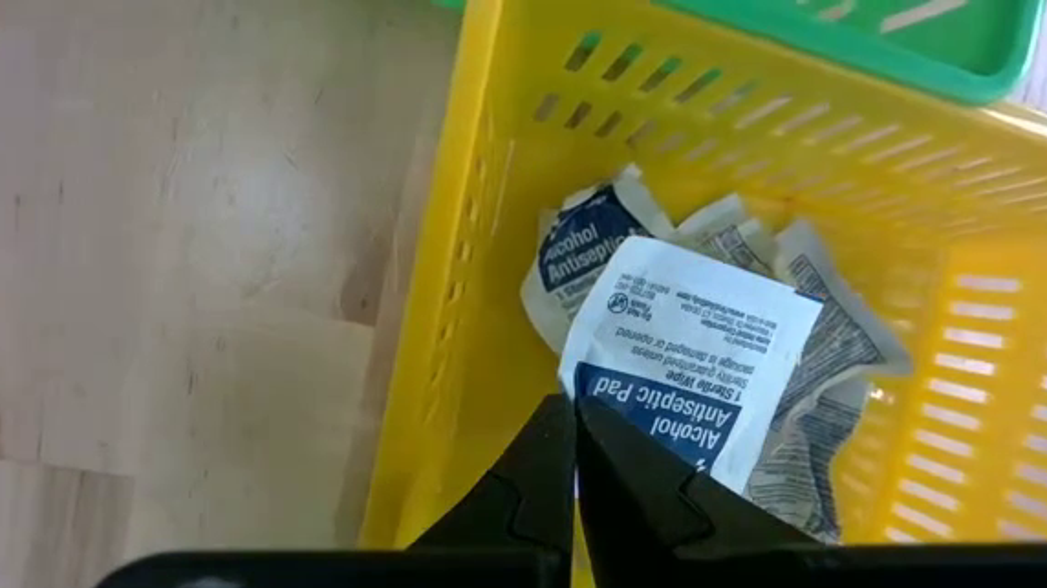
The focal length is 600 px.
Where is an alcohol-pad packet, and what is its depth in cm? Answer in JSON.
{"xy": [689, 332], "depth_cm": 12.7}
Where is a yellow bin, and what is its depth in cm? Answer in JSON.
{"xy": [958, 198], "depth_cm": 12.8}
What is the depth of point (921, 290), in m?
0.160
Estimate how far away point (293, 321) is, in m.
0.136
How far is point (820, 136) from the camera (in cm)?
11.3
